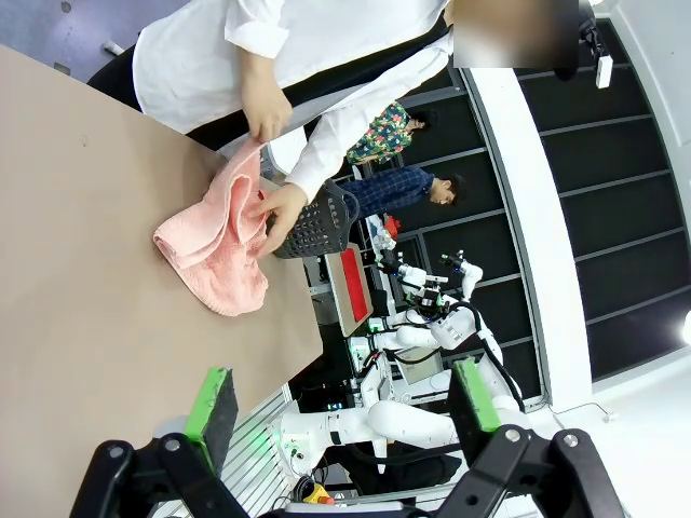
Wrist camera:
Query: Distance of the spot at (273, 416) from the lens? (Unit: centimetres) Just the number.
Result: 114
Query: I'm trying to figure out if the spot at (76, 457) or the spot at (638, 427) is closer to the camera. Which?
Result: spot at (76, 457)
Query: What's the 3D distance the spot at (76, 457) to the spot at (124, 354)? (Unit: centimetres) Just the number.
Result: 16
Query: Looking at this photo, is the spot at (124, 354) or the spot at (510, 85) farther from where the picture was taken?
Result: spot at (510, 85)
